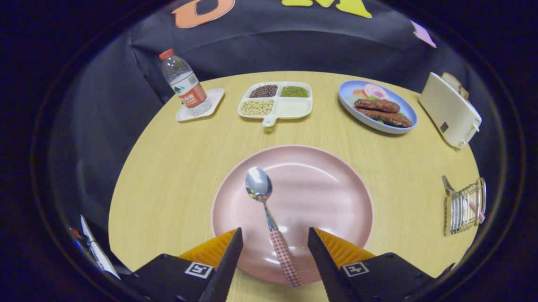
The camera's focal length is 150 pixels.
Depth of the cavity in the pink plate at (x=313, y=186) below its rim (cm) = 2.1 cm
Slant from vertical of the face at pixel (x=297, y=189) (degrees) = 89°
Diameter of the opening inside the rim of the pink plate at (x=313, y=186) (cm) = 20.2 cm
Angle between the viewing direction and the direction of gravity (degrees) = 34°
